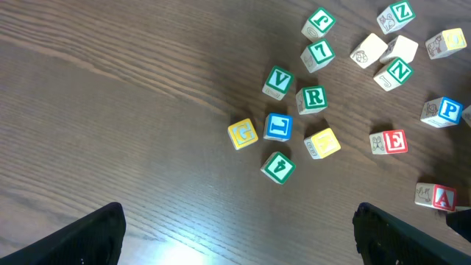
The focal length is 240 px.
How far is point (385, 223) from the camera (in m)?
0.077
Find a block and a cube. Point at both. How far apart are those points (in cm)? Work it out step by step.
Block: at (366, 52), depth ≈ 32.4 cm
Cube: at (278, 168), depth ≈ 29.5 cm
Difference across the image ≈ 19.9 cm
Depth difference = 32.4 − 29.5 = 2.9 cm
Distance = √(difference across the image² + depth difference²) = √(19.9² + 2.9²) = 20.1 cm
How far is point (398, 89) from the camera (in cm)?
35.0
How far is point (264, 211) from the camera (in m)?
0.316
